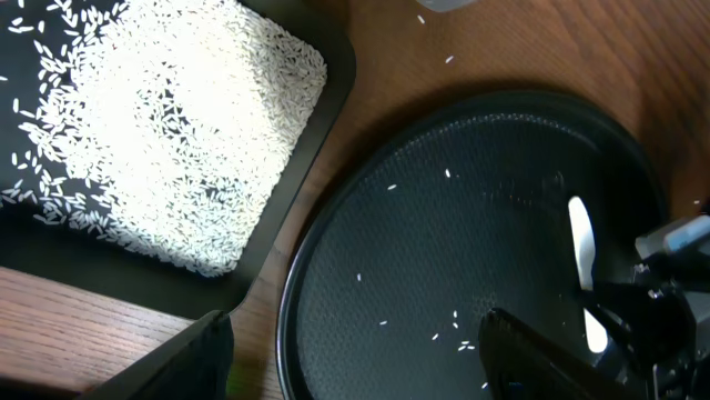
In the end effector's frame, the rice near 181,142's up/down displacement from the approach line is 0.8 cm up.
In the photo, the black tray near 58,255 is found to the left of the gripper.
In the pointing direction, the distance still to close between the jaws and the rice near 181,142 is 13.8 cm.
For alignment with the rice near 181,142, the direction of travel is left.
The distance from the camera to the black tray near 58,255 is 20.2 cm.
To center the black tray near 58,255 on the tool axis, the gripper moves 17.0 cm left and 4.5 cm down.
